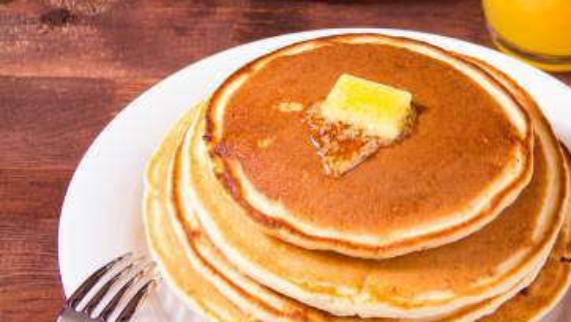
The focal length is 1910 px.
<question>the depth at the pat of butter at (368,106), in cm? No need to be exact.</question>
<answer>66 cm</answer>
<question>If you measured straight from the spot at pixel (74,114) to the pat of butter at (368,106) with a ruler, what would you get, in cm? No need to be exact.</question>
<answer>15 cm</answer>
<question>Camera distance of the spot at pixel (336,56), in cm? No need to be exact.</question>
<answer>70 cm</answer>
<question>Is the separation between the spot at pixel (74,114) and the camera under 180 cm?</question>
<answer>Yes</answer>
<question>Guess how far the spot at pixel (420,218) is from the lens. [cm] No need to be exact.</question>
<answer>64 cm</answer>
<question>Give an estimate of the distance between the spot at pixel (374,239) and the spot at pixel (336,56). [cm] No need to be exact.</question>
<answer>9 cm</answer>
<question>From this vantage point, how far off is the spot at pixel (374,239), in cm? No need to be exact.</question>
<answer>64 cm</answer>
